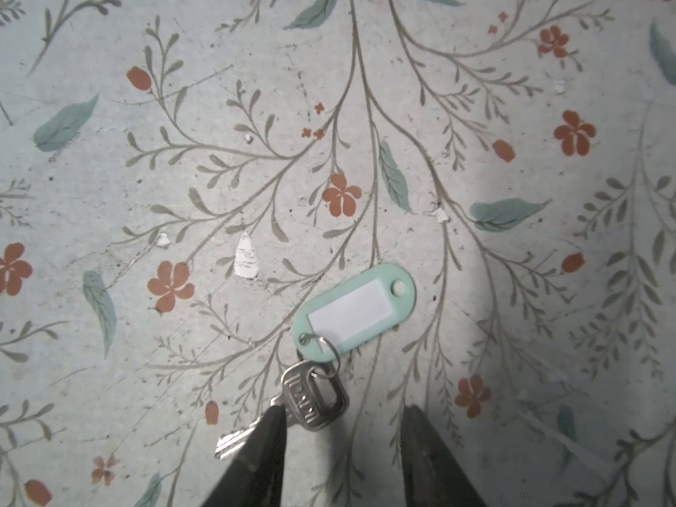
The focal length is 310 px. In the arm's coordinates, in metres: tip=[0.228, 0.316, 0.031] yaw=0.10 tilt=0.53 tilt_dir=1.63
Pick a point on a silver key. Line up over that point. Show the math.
Silver key: pixel (310, 401)
Going straight down, the gripper lands at: (339, 392)
Error right in the image ≈ -0.010 m
Error up in the image ≈ -0.004 m
Image right, in the arm's axes = (cos(yaw), sin(yaw)) = (cos(0.10), sin(0.10)) = (0.995, 0.100)
Image up, in the arm's axes = (-sin(yaw), cos(yaw)) = (-0.100, 0.995)
Move = error right × image right + error up × image up = -0.010 × (0.995, 0.100) + (-0.004) × (-0.100, 0.995) = (-0.010, -0.005) m
Goal = tip + move = (0.228, 0.316) + (-0.010, -0.005) = (0.218, 0.311) m
Distance to move = √((-0.010)² + (-0.005)²) = 0.011 m
Lined up before moving (within 0.02 m)? 0.011 < 0.02, so yes
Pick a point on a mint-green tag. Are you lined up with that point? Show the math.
Mint-green tag: pixel (356, 311)
Going straight down, the gripper lands at: (339, 392)
Error right in the image ≈ 0.007 m
Error up in the image ≈ 0.028 m
Image right, in the arm's axes = (cos(yaw), sin(yaw)) = (cos(0.10), sin(0.10)) = (0.995, 0.100)
Image up, in the arm's axes = (-sin(yaw), cos(yaw)) = (-0.100, 0.995)
Move = error right × image right + error up × image up = 0.007 × (0.995, 0.100) + 0.028 × (-0.100, 0.995) = (0.004, 0.029) m
Goal = tip + move = (0.228, 0.316) + (0.004, 0.029) = (0.232, 0.345) m
Distance to move = √(0.004² + 0.029²) = 0.029 m
Lined up (within 0.02 m)? 0.029 ≥ 0.02, so no
